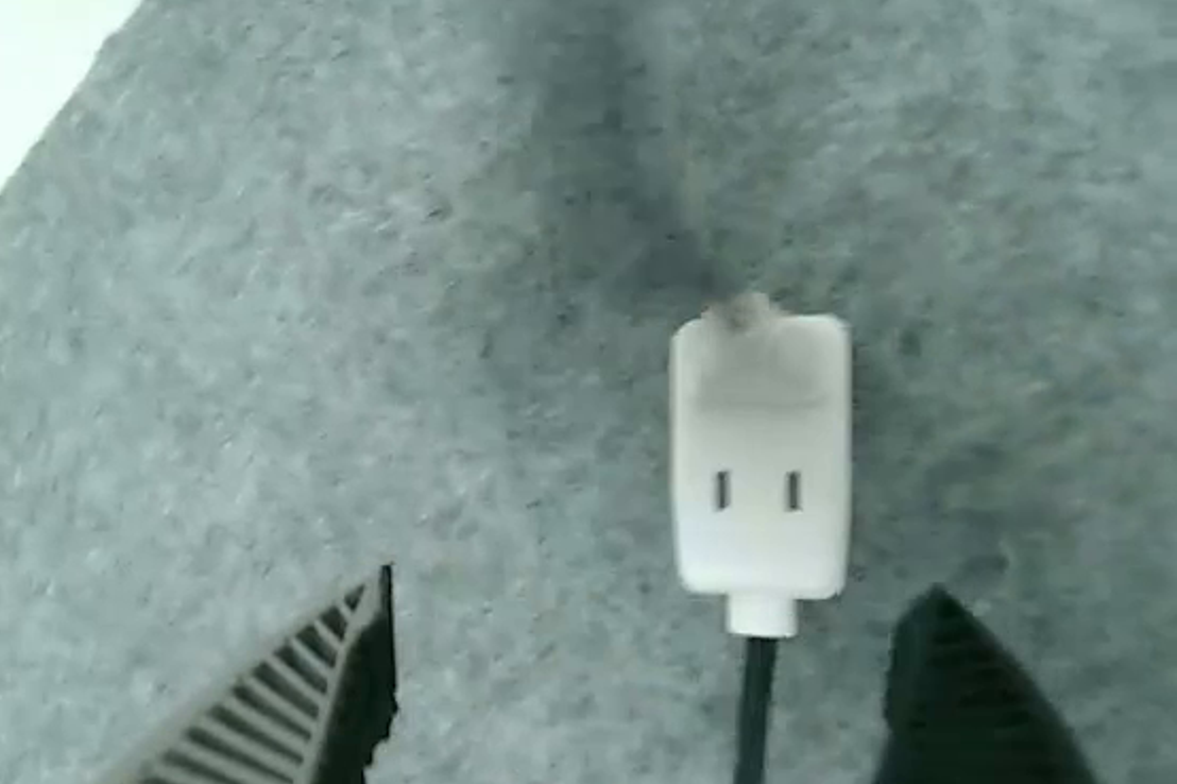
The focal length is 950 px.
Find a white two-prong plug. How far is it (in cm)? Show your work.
Position in the image: (759, 370)
Opposite edges: (760, 296), (760, 636)
Size in pixels = 636 - 296 = 340 px
Physical size ≈ 6.3 cm
Distance = focal length * physical size / size in pixels = 950 * 6.3 / 340 = 17.6 cm
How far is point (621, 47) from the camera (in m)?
0.202
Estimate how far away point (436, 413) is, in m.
0.211
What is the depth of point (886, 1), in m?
0.185
